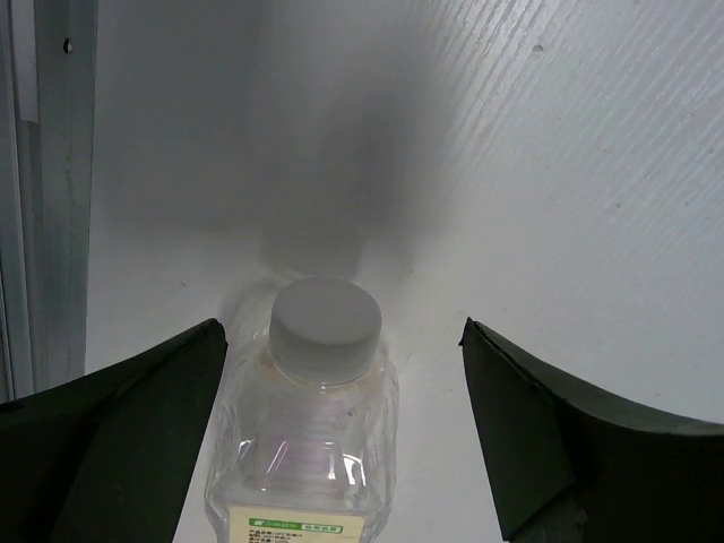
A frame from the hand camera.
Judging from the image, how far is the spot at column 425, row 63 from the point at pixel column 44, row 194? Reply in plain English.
The distance from the spot at column 425, row 63 to the point at pixel column 44, row 194 is 15.3 centimeters.
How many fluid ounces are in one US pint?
There are 16 US fluid ounces in one US pint.
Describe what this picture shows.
A clear bottle with a pale cap and a label lies between two dark gripper fingers against a white surface, with a grey metal strip at the left edge.
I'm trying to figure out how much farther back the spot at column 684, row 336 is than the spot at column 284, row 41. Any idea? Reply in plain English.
Along the optical axis, the spot at column 684, row 336 lies beyond the spot at column 284, row 41 by 7.6 centimeters.
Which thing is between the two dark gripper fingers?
A clear plastic bottle with a pale cap is between the gripper fingers.
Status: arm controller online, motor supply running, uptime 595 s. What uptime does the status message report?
595 seconds
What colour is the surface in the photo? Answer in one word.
White
